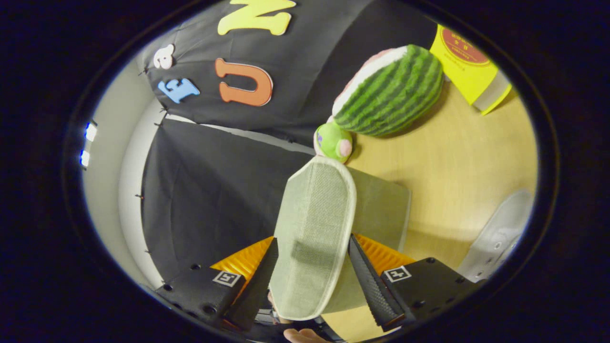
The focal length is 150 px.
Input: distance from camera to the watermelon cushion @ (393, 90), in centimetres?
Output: Approximately 17 centimetres.
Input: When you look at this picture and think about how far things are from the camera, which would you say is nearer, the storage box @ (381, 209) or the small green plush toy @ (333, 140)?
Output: The storage box is closer.
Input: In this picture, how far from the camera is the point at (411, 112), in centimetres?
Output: Looks like 19 centimetres.
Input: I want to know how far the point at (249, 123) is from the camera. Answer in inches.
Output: 35 inches or so.
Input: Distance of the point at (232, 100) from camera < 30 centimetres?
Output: no
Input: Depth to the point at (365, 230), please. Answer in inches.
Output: I'd say 6 inches.
